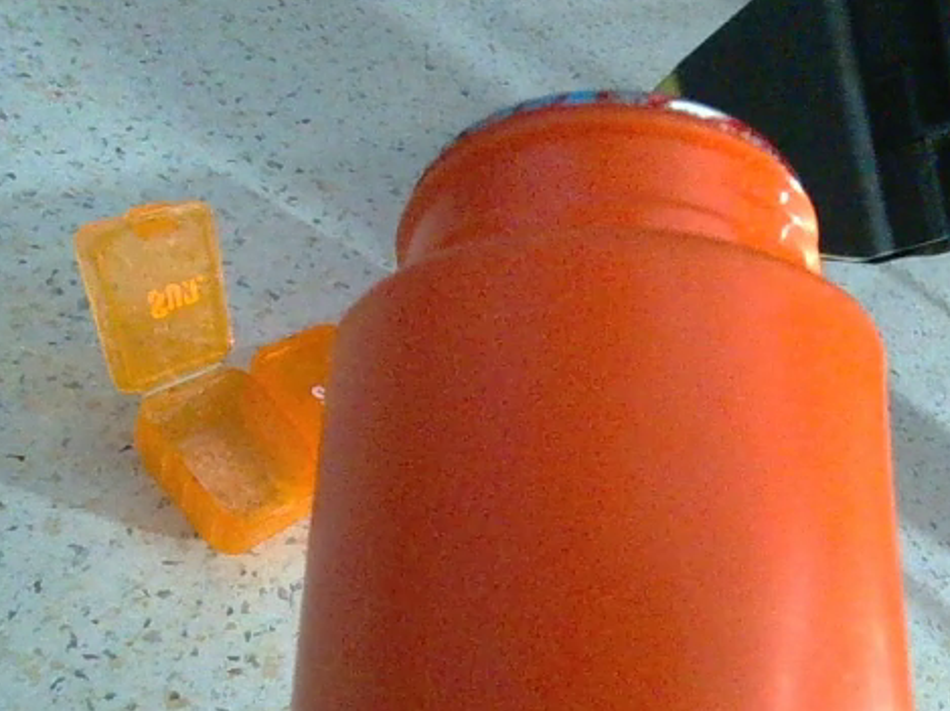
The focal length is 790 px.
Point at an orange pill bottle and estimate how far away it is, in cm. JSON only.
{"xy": [604, 560], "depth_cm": 5.1}
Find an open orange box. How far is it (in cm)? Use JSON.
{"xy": [221, 452], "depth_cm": 17.8}
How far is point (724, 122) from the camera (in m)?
0.066
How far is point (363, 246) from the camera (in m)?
0.257
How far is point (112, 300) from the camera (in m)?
0.158
